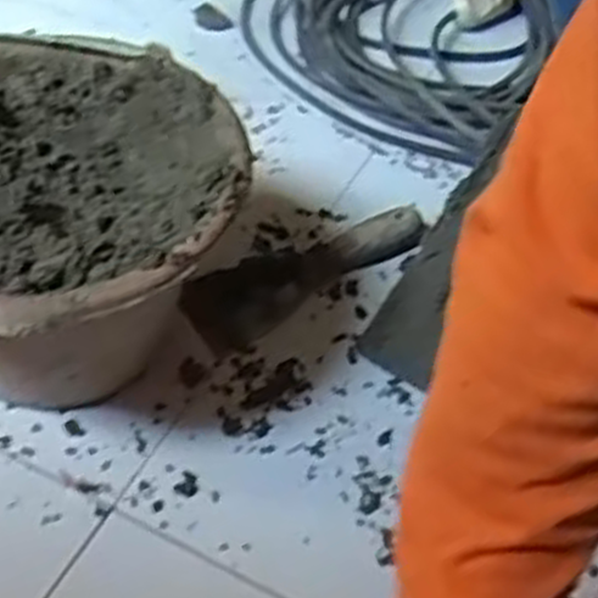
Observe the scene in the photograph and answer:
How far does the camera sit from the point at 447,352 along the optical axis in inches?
15.25

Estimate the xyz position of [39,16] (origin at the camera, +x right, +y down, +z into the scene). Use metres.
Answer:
(-0.269, -0.293, 1.001)

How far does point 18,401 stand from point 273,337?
0.186m

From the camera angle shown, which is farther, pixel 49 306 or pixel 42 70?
pixel 42 70

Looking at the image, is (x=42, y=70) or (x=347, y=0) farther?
(x=347, y=0)

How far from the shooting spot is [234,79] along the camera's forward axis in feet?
3.049

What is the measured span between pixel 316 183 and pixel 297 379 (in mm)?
212

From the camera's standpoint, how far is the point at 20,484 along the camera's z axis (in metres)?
0.624

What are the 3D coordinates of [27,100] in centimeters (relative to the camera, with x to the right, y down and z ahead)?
(-18.4, -13.4, 65.2)

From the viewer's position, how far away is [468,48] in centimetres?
100.8

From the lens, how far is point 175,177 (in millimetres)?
629

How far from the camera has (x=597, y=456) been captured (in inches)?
14.63

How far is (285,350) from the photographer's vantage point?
2.328 feet

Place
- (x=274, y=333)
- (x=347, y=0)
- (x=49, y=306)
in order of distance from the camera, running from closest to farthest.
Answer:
(x=49, y=306) < (x=274, y=333) < (x=347, y=0)

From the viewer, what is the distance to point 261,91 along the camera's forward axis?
0.918m

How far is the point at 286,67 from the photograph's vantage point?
3.126ft

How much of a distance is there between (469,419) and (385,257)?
1.325 ft

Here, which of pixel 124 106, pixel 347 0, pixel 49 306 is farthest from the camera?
pixel 347 0

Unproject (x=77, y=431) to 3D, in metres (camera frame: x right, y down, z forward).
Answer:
(-0.149, 0.089, 0.652)

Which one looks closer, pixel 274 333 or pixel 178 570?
pixel 178 570

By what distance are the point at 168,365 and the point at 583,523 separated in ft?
1.216

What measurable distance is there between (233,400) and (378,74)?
401mm

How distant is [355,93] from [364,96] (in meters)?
0.011
